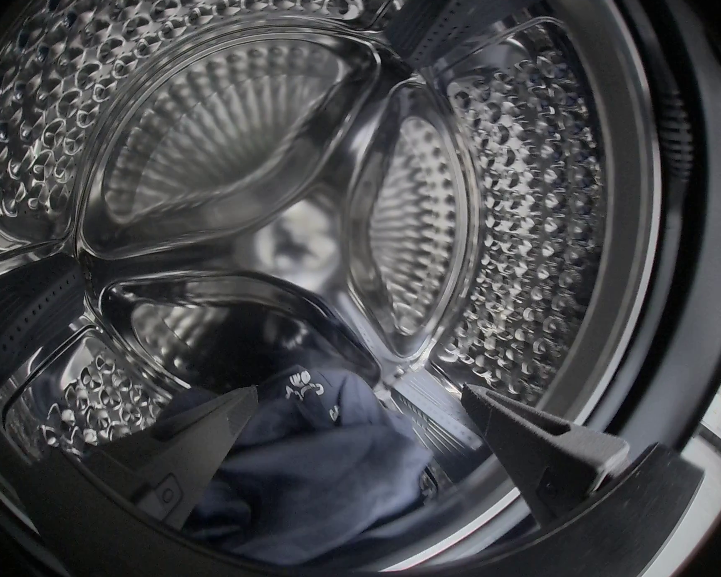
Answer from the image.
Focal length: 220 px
depth of the perforated drum wall at (529, 210):
210 mm
the spot at pixel (367, 448) depth value:
140 mm
direct distance the dark blue garment at (330, 468)–the perforated drum wall at (529, 210):
323 mm
the spot at pixel (417, 267) vs the dark blue garment at (330, 468) closest:
the dark blue garment at (330, 468)
farther-by the spot at pixel (404, 329) vs the spot at pixel (291, 120):
145 mm
